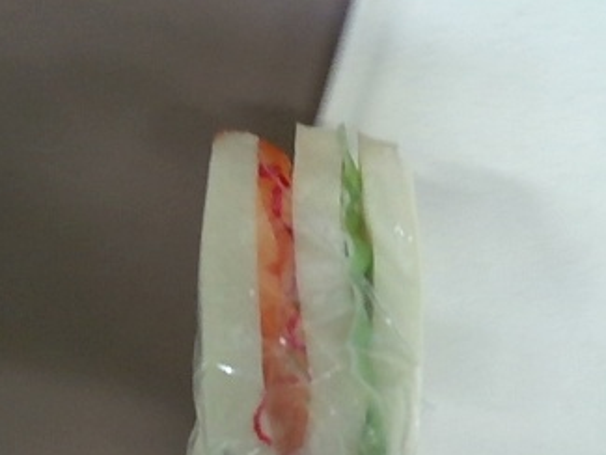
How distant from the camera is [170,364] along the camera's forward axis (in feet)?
0.944

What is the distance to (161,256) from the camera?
275 mm

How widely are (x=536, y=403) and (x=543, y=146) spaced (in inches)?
3.90

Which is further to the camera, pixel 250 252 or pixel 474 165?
pixel 474 165

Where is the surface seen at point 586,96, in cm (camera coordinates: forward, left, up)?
(23.1, -9.2, 4.3)

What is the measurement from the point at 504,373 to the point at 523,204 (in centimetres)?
6.6

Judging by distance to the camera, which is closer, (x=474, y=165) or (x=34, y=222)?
(x=474, y=165)

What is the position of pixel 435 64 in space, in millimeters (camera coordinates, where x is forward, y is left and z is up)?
(235, -43, 52)

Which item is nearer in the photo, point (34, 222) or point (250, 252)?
point (250, 252)

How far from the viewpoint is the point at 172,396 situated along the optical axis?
29.2 cm

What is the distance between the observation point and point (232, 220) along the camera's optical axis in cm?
15.0

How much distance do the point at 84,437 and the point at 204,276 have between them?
0.629ft

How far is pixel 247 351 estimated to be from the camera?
0.136m

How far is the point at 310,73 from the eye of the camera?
247 millimetres

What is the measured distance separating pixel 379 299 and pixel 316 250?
0.62 inches

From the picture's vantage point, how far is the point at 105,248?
277 mm

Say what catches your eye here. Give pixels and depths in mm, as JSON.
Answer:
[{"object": "brown bench", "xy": [30, 237], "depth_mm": 281}, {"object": "sandwich", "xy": [306, 407], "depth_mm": 132}]

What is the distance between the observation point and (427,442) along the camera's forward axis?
0.907 ft
